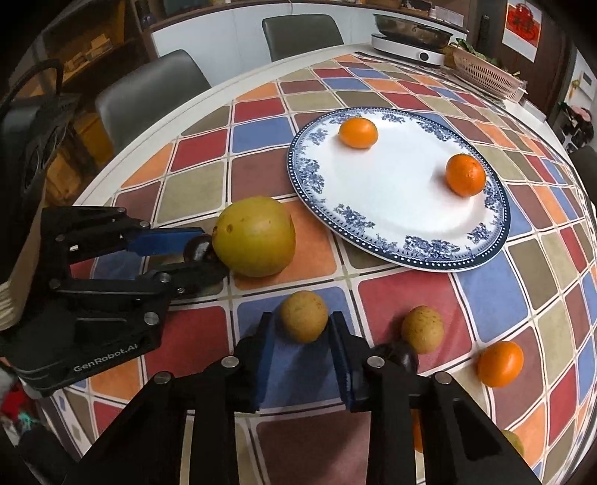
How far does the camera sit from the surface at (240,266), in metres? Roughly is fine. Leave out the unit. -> 0.12
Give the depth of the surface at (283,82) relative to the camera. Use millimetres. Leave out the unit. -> 314
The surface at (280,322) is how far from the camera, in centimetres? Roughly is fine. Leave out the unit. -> 13
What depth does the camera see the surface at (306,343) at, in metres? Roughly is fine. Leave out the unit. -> 0.12
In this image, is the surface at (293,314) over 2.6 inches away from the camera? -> Yes
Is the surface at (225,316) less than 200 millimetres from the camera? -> Yes
